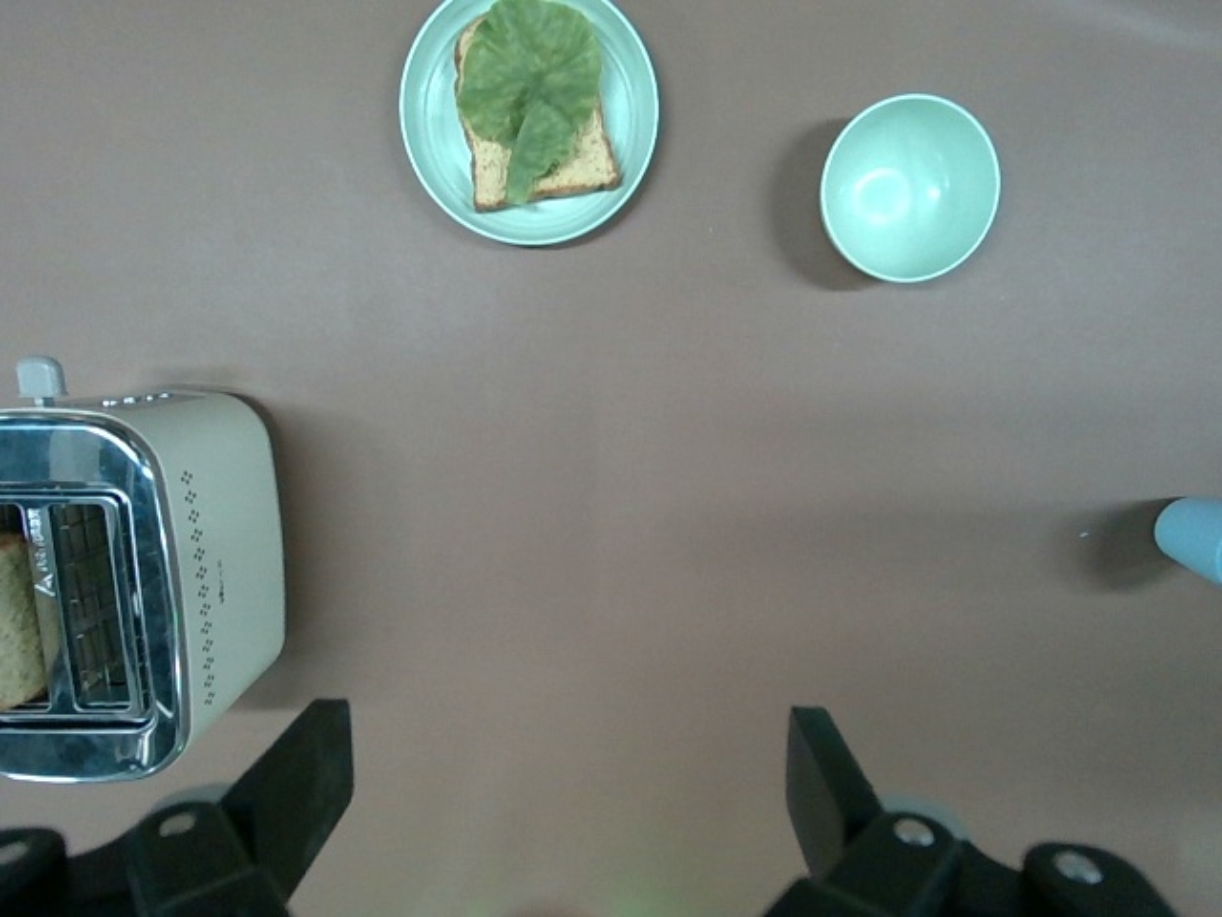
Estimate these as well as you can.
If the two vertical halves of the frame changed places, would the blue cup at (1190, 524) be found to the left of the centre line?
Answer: yes
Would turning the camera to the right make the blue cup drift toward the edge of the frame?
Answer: no
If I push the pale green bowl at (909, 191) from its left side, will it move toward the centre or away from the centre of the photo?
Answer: away from the centre
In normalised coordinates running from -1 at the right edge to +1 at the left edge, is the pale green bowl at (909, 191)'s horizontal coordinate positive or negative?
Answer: negative
